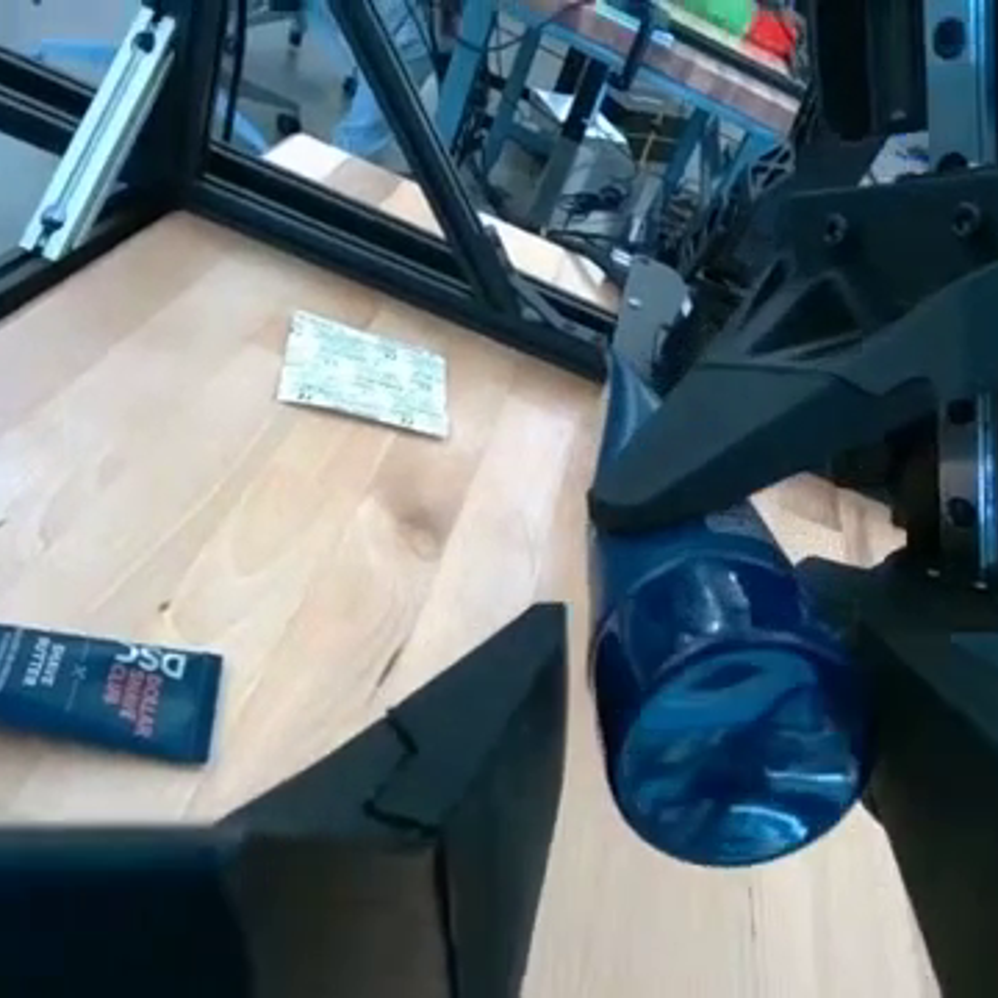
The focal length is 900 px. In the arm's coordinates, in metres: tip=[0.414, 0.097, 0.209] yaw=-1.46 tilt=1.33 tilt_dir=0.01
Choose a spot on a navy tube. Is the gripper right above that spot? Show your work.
Navy tube: pixel (724, 677)
Where the gripper would land: (723, 645)
Error right in the picture ~ -0.007 m
Error up in the picture ~ -0.017 m
Picture right, in the arm's axes = (cos(yaw), sin(yaw)) = (cos(-1.46), sin(-1.46)) = (0.111, -0.994)
Picture up, in the arm's axes = (-sin(yaw), cos(yaw)) = (0.994, 0.111)
Move = error right * picture right + error up * picture up = -0.007 * (0.111, -0.994) + (-0.017) * (0.994, 0.111) = (-0.018, 0.005) m
Goal = tip + move = (0.414, 0.097) + (-0.018, 0.005) = (0.396, 0.102) m
Length of the move = sqrt((-0.018)**2 + 0.005**2) = 0.019 m
Lined up (within 0.02 m)? 0.019 < 0.02, so yes
